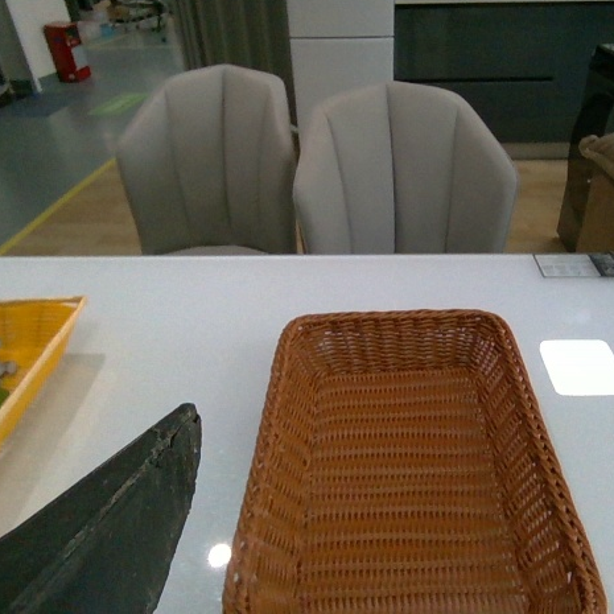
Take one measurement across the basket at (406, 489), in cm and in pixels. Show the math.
Real size: about 24.4 cm
Edge pixels: (252, 462), (557, 461)
Size in the image = sqrt((557 - 252)^2 + (462 - 461)^2) = 305 px
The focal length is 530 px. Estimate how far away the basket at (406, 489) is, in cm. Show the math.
Distance = focal length * real size / size in the image = 530 * 24.4 / 305 = 42.4 cm
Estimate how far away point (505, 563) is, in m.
0.41
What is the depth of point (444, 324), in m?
0.58
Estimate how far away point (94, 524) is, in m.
0.07
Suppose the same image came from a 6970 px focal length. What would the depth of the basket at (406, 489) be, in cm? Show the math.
Distance = focal length * real size / size in the image = 6970 * 24.4 / 305 = 557.6 cm
